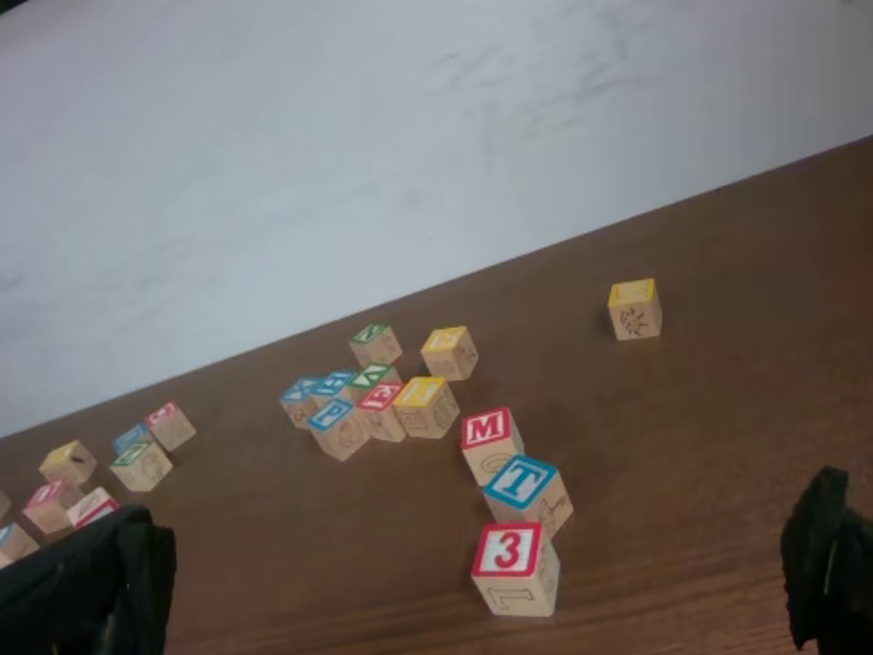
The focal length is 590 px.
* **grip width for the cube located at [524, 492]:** 1.3 inches
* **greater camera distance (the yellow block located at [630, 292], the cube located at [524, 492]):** The yellow block
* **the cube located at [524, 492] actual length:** 1.8 inches
